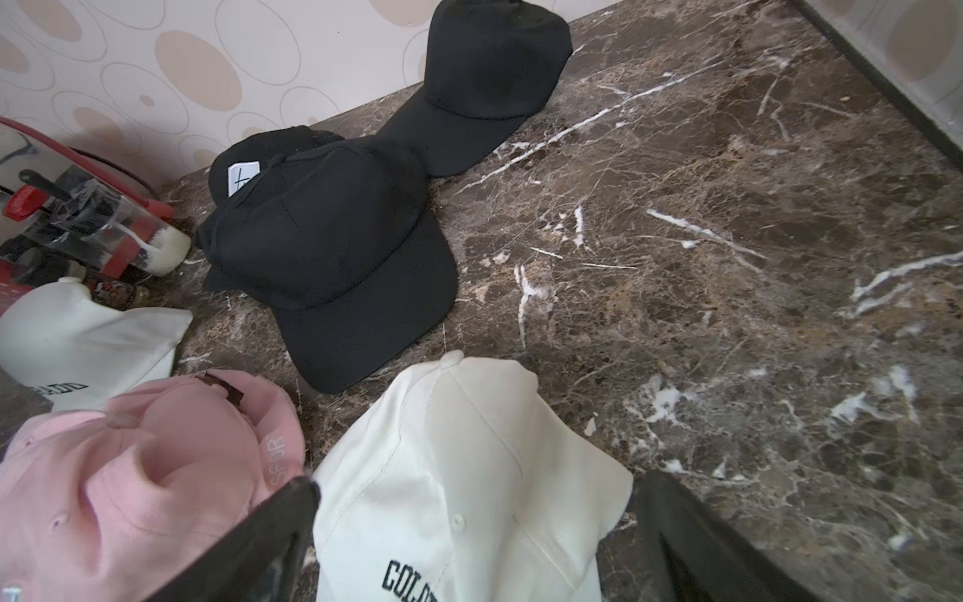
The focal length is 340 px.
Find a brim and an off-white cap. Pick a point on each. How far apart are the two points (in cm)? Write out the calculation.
Brim: at (342, 337), depth ≈ 28.9 cm
Off-white cap: at (473, 502), depth ≈ 15.4 cm
Gap across the image ≈ 12.8 cm
Depth gap = 28.9 - 15.4 = 13.5 cm
Straight-line distance = sqrt(gap across the image^2 + depth gap^2) = sqrt(12.8^2 + 13.5^2) = 18.6 cm
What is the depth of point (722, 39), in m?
0.33
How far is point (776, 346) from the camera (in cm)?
20.4
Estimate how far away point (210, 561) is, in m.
0.06
